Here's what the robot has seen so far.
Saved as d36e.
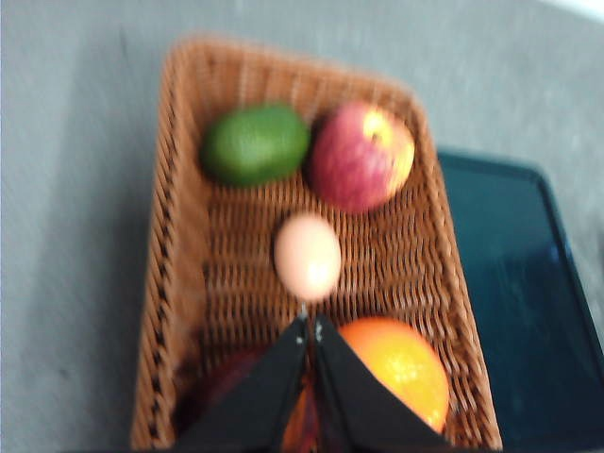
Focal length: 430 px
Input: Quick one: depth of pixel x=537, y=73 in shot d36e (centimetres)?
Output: 56.2 cm
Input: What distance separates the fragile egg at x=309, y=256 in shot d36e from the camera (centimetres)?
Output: 27.0 cm
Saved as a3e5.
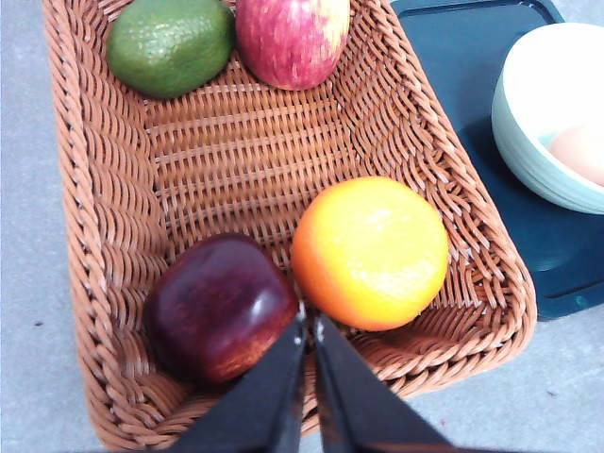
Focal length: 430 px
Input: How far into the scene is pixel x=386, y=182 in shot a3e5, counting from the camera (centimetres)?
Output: 21.3 cm
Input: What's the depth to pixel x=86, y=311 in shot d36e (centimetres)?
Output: 25.4 cm
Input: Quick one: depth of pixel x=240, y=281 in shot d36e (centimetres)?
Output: 28.4 cm
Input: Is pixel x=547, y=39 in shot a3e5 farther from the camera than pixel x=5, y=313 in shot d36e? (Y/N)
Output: Y
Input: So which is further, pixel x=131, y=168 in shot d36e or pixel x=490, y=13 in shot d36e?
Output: Pixel x=490, y=13 in shot d36e
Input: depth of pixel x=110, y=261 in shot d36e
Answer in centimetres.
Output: 27.0 cm
